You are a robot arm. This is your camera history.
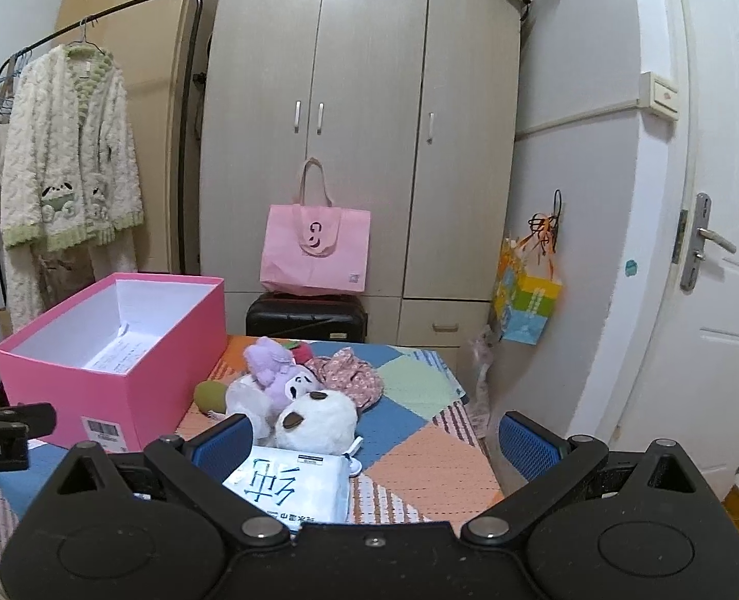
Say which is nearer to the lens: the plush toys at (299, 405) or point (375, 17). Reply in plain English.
The plush toys at (299, 405) is in front.

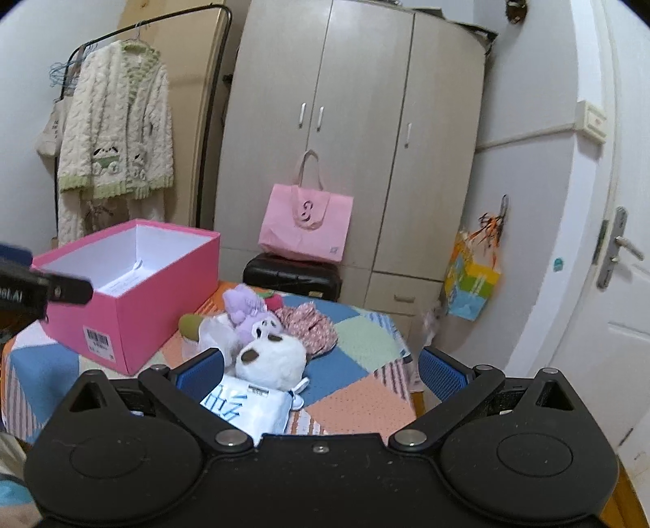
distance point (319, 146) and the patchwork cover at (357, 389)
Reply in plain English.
They're about 100.3cm apart.

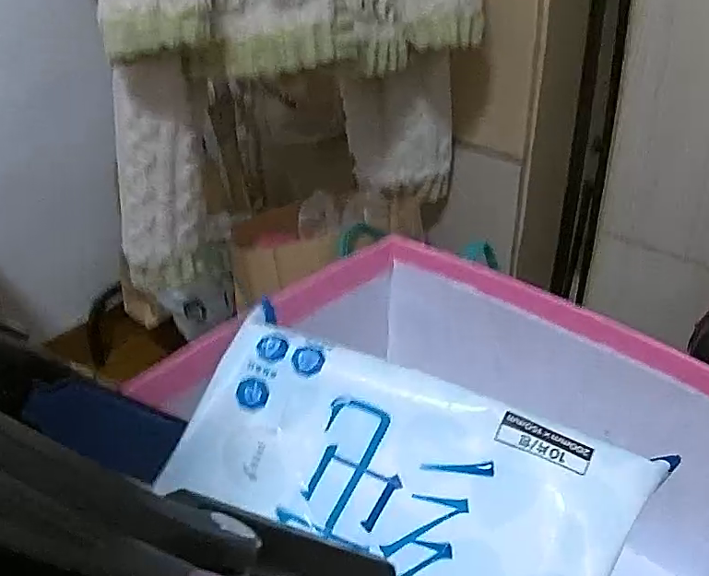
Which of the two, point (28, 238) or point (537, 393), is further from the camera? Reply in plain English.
Point (28, 238) sits farther back.

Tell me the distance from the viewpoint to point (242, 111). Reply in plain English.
The depth is 142.2cm.

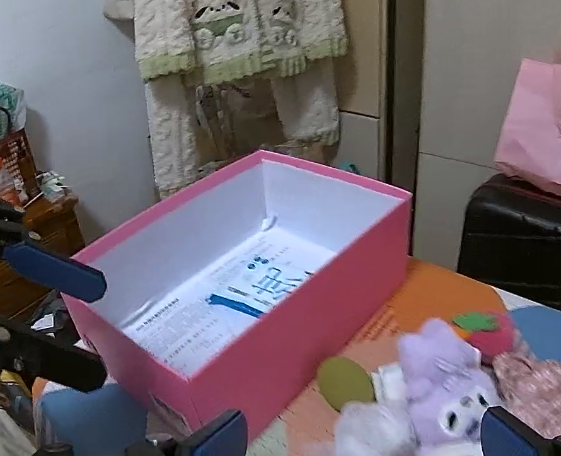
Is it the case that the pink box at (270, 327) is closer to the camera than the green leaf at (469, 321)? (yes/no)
yes

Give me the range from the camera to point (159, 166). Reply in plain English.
About 116.9cm.

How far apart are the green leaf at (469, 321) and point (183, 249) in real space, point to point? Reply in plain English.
The distance is about 30.8cm.

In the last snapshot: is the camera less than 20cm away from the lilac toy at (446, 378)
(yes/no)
no

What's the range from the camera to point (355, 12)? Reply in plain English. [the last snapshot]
Approximately 124.0cm.

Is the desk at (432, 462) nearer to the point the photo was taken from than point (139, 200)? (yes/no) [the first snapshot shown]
yes

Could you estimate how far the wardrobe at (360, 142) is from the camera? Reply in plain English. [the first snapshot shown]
It's 115.9cm away.

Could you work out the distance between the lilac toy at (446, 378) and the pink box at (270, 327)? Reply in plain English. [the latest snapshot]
About 13.3cm, straight-line.

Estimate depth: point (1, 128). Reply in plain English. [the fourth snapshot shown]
Roughly 121.2cm.

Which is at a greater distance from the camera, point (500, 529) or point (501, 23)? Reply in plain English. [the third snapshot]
That would be point (501, 23).

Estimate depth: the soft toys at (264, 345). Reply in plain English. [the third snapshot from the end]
It's 32.2cm away.

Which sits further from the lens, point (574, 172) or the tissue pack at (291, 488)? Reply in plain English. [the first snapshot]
Point (574, 172) is farther.

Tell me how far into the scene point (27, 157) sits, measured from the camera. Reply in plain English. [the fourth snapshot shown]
Close to 117.4cm.

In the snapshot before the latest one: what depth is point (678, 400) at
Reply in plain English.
25.1cm, roughly.

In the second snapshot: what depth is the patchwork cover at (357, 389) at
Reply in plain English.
I'd estimate 37.1cm.

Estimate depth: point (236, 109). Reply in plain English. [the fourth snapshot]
Depth: 162.5cm.

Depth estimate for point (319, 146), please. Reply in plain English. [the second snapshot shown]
Depth: 111.2cm.

